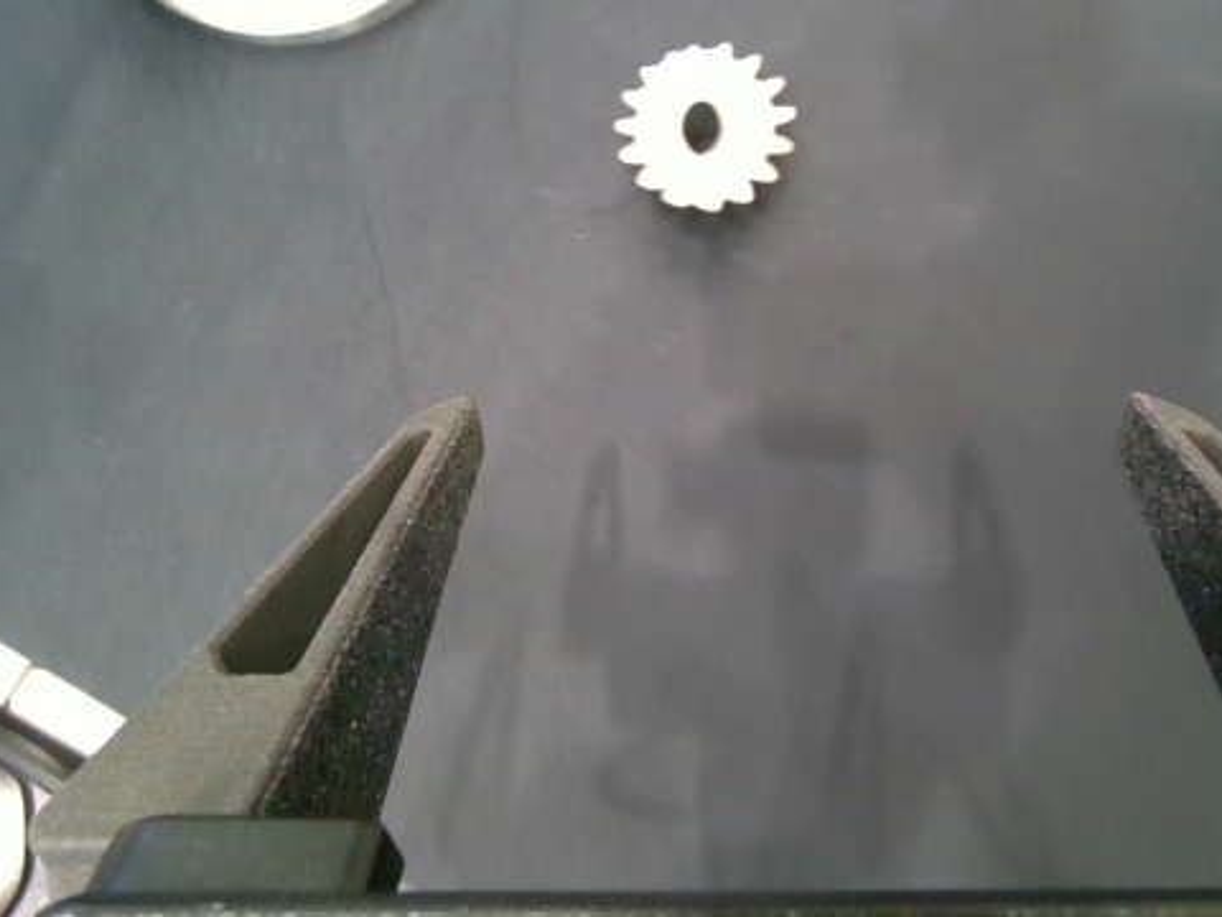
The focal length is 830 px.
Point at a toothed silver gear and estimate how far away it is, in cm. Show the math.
Pixel: (703, 179)
Endpoints: (622, 134), (790, 121)
Apparent size = √((790 − 622)² + (134 − 121)²) = 169 px
True size ≈ 4.5 cm
Distance = focal length × true size ÷ apparent size = 830 × 4.5 ÷ 169 = 22.1 cm
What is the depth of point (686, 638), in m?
0.249
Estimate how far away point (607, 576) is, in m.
0.250
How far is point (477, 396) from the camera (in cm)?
25.0
